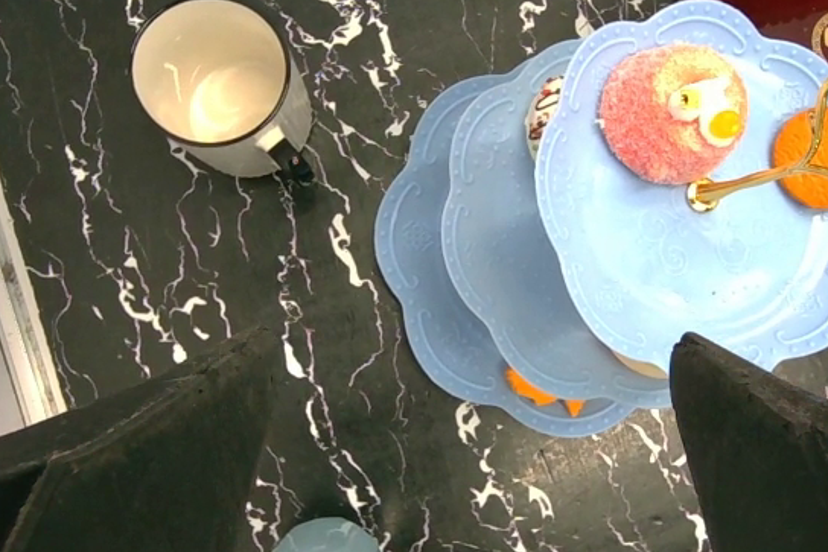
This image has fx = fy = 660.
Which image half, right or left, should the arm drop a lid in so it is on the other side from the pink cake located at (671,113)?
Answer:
left
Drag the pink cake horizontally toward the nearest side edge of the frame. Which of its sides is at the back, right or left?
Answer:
left
